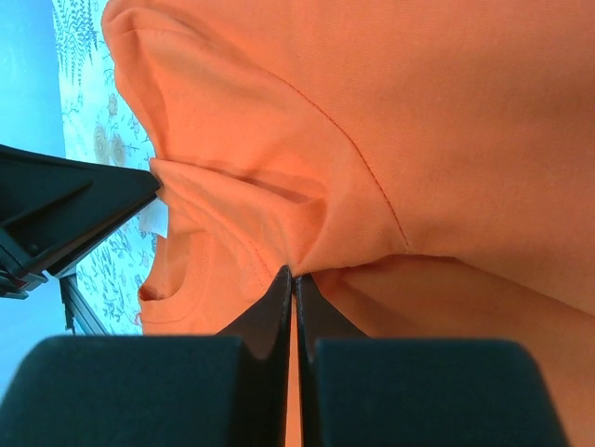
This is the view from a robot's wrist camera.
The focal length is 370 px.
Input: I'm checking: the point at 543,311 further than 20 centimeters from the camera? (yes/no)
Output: no
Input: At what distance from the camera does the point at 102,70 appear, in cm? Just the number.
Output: 31.0
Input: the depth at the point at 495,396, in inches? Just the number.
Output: 1.2
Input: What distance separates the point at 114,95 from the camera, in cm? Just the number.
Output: 30.2
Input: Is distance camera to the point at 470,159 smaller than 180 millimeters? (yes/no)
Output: yes
